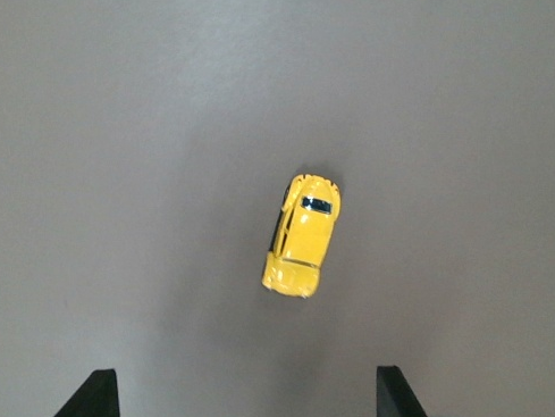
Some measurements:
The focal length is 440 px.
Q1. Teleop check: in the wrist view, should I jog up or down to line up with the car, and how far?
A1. up 19 millimetres

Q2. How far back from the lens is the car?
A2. 367 millimetres

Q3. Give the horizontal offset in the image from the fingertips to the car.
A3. right 33 millimetres

